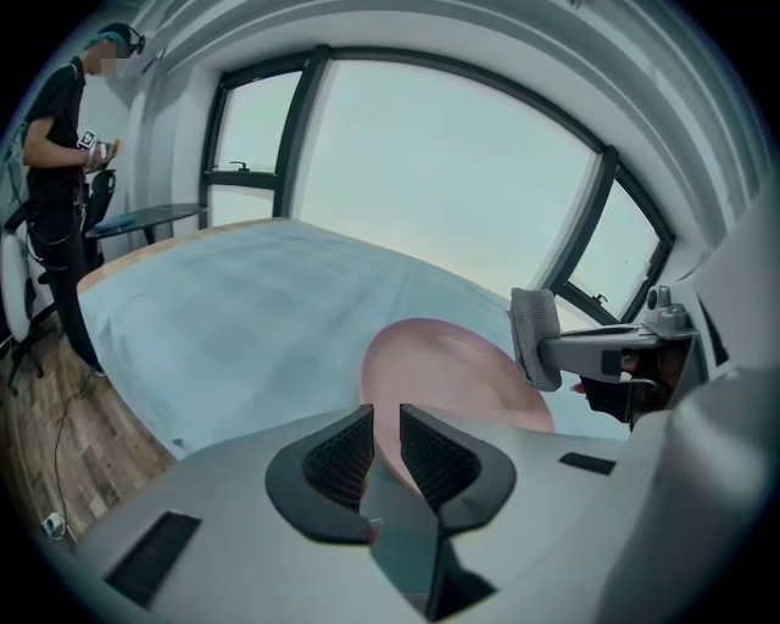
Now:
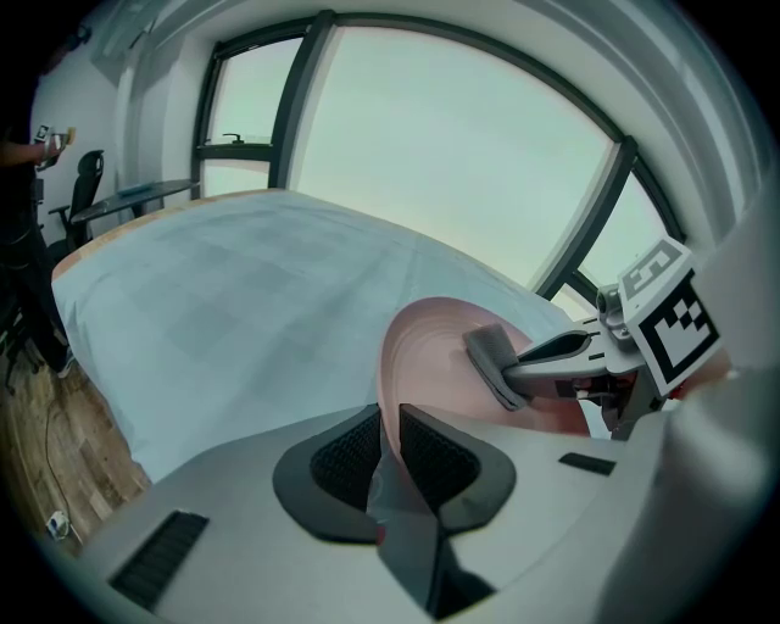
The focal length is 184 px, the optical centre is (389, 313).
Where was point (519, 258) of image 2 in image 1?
[511, 276]
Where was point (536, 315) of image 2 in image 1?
hidden
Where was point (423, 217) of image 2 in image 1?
[417, 241]
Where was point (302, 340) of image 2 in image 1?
[307, 352]
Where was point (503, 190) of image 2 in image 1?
[491, 212]
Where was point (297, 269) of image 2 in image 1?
[302, 295]
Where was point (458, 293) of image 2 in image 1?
[444, 312]
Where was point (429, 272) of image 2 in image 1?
[418, 294]
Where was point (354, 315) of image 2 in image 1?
[348, 332]
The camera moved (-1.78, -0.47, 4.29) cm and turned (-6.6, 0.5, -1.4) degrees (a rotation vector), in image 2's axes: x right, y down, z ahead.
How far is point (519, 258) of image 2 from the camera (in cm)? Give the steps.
Same point in image 1: (511, 276)
Lens distortion: too large to triangulate
Depth by eye ≈ 87.7 cm
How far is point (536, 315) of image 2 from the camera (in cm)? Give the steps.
Same point in image 1: hidden, so can't triangulate
Depth by eye ≈ 44.2 cm
